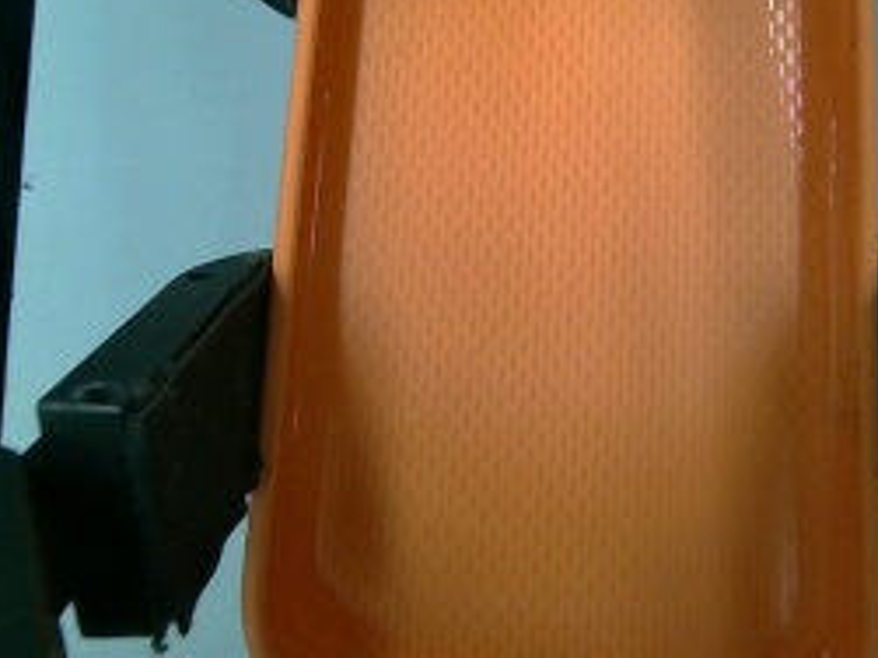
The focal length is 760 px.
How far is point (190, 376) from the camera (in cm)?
6.6
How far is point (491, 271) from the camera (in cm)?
9.0
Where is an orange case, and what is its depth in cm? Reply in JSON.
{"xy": [575, 456], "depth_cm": 8.6}
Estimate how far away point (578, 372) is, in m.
0.09
